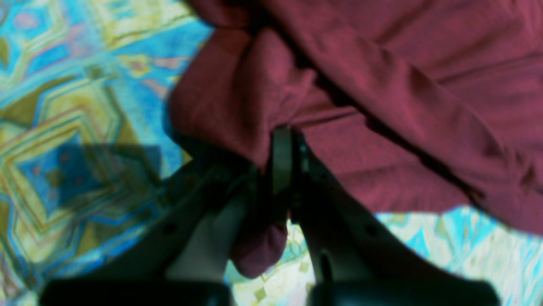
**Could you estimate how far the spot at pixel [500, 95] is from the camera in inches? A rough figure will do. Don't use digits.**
Seven inches

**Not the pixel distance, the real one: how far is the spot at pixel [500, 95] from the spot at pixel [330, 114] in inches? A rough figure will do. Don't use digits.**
Six inches

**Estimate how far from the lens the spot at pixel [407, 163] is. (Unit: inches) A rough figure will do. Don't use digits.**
Six inches

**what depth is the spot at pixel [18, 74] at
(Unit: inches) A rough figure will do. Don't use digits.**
Four inches

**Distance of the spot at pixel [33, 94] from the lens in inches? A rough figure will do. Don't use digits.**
Four inches

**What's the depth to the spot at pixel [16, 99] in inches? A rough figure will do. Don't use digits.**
Four inches

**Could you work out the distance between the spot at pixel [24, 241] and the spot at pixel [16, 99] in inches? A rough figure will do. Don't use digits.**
Three inches

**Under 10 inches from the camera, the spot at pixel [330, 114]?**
Yes

